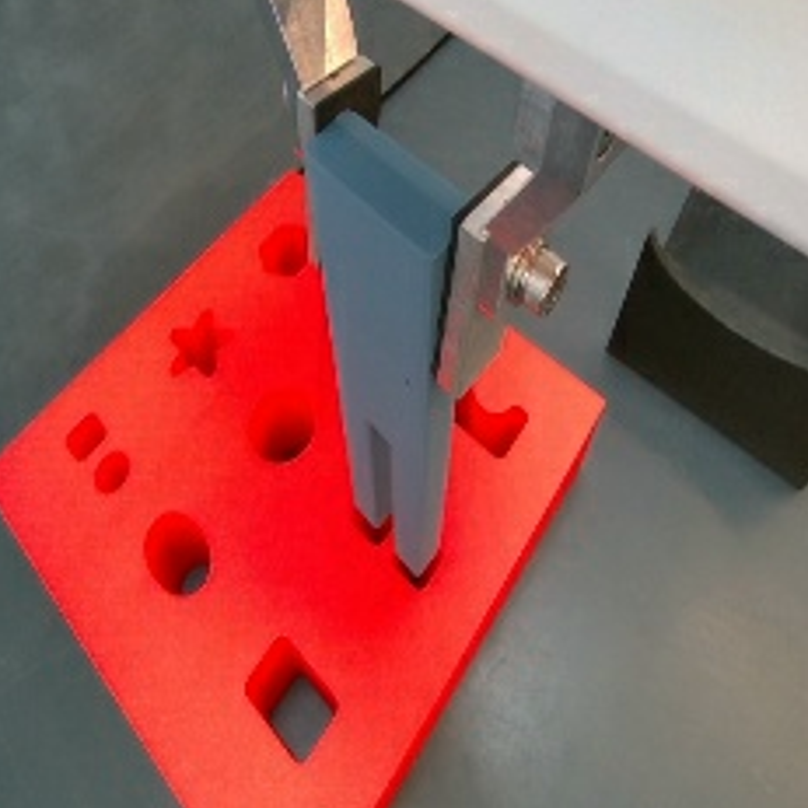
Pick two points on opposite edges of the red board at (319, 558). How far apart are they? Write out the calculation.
Actual span ≈ 23.1 cm
Opposite edges: (77, 382), (465, 664)
Span in pixels = sqrt((465 - 77)^2 + (664 - 382)^2) = 480 px
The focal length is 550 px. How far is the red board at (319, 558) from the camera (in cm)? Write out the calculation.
Distance = focal length * actual span / span in pixels = 550 * 23.1 / 480 = 26.5 cm
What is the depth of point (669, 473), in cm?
30.9
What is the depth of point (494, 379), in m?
0.284
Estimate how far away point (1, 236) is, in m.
0.328
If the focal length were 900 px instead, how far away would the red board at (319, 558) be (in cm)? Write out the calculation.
Distance = focal length * actual span / span in pixels = 900 * 23.1 / 480 = 43.3 cm
